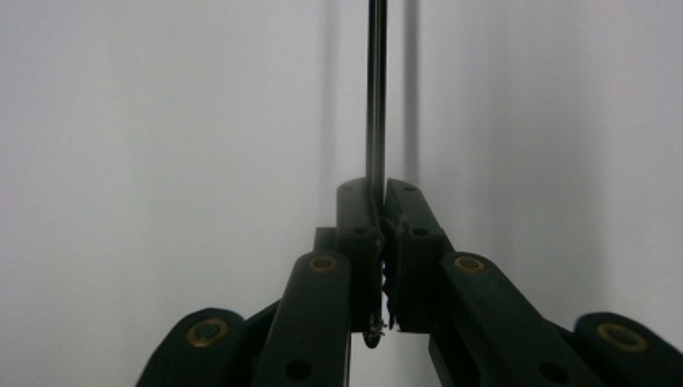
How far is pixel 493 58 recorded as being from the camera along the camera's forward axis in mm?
151

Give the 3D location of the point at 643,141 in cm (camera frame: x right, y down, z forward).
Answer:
(12.9, -2.2, 14.8)

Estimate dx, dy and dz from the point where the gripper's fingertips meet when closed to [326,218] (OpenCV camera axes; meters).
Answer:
(-0.015, 0.005, 0.042)

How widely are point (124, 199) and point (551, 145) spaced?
0.624 ft

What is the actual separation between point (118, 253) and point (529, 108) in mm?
193

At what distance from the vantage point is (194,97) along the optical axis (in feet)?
0.512

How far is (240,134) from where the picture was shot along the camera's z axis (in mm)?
155

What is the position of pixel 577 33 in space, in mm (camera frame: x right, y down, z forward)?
(102, -69, 149)

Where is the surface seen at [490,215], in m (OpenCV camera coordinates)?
(0.065, 0.010, 0.151)

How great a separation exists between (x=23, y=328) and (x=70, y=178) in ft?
0.237

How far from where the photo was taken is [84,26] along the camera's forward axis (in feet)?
0.517

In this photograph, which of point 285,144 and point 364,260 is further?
point 285,144

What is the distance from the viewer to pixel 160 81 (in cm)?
15.6

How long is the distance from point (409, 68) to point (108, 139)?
13.9 centimetres

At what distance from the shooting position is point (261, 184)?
15.5 cm

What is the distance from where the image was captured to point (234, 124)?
15.5 centimetres

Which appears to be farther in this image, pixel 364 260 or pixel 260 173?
pixel 260 173

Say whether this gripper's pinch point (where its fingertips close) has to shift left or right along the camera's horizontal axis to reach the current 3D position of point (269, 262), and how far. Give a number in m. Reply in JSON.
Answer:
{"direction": "left", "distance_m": 0.040}

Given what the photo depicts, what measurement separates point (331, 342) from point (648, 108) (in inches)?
6.84

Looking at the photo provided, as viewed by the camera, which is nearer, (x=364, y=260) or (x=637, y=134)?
(x=364, y=260)

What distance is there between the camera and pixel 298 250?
0.155 m

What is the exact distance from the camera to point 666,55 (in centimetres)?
14.8

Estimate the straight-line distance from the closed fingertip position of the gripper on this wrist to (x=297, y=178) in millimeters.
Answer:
52

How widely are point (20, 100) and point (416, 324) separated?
0.196 m

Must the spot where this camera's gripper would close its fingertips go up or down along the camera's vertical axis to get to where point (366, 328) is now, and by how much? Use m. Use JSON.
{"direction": "down", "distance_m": 0.025}
